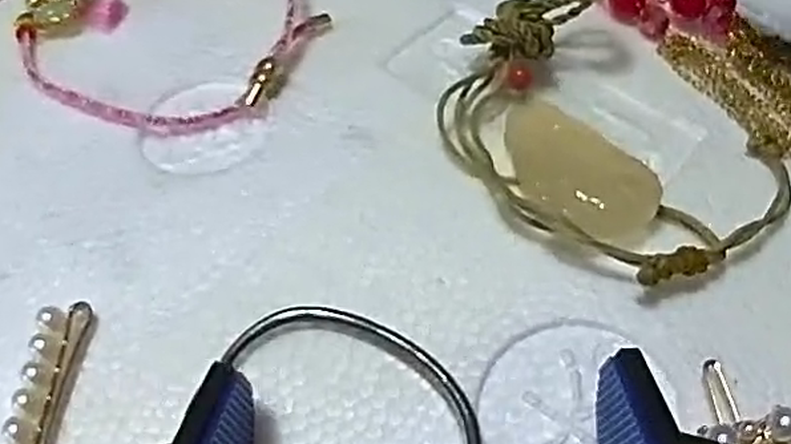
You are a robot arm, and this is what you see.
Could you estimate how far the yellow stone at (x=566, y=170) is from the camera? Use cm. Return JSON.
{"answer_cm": 15.6}
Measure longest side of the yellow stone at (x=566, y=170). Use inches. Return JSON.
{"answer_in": 1.4}
